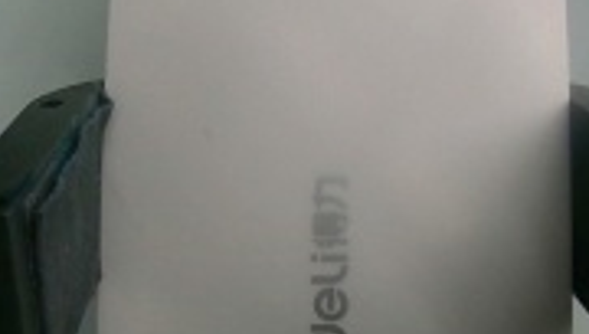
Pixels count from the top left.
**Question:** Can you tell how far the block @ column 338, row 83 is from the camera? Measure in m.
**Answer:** 0.096 metres

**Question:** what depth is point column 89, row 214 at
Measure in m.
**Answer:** 0.090 metres

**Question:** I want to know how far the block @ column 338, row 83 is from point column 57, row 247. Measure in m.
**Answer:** 0.042 metres

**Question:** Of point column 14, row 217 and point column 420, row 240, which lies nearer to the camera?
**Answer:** point column 14, row 217

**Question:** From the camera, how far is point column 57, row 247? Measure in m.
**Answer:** 0.078 metres

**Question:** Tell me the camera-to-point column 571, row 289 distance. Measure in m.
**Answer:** 0.095 metres

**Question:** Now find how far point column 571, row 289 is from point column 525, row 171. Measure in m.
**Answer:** 0.016 metres

